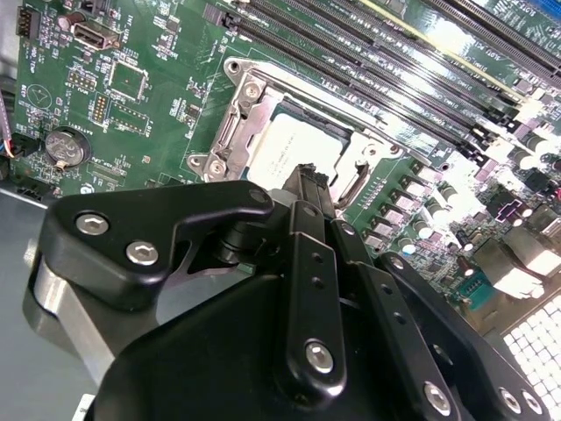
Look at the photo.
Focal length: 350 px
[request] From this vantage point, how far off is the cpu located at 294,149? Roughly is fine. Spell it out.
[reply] Seven inches
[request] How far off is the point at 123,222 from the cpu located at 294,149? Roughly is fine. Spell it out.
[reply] Five inches
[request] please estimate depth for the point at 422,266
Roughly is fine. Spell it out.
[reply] Nine inches
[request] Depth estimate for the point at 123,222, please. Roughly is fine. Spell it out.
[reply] Three inches
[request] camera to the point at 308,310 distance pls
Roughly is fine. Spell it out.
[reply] Three inches
